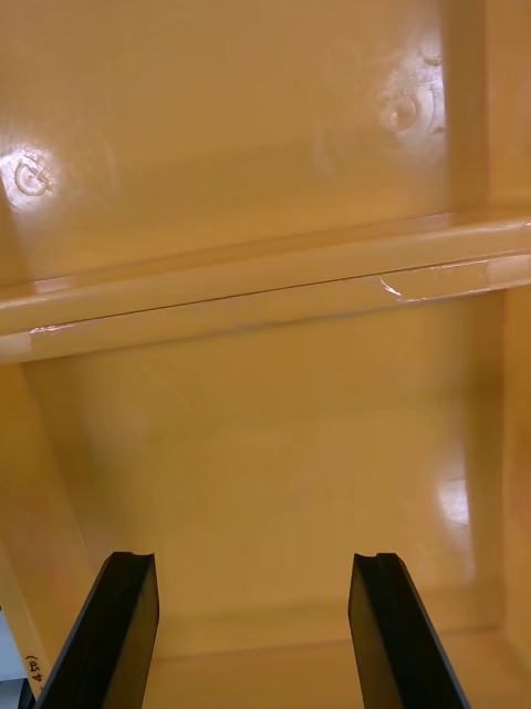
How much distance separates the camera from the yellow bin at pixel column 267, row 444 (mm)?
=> 290 mm
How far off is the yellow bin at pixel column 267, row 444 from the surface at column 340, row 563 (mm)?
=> 110 mm
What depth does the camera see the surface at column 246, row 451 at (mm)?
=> 292 mm
